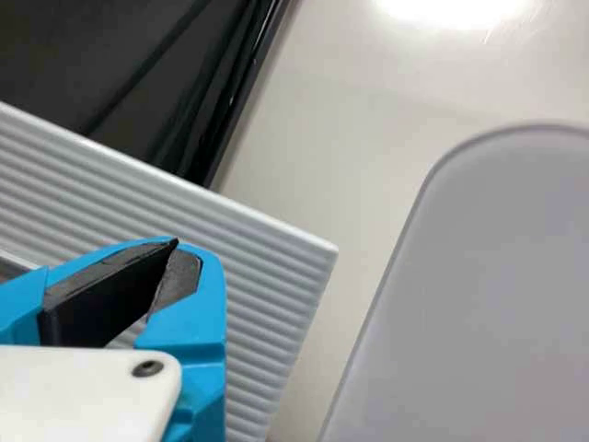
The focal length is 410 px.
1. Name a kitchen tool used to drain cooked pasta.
a colander
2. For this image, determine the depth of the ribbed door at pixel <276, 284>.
About 27.2 cm from the camera.
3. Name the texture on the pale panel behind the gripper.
parallel ridges
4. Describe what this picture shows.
A blue and black gripper with a white cover is in front of a pale ridged panel, with a glossy cream surface, a rounded grey panel and a dark area around it.
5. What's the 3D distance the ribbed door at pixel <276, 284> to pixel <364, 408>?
Looks like 11.7 cm.
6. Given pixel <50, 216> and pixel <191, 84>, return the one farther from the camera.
Pixel <191, 84>.
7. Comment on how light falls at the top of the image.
A bright light reflects as a white glare on the shiny cream surface.
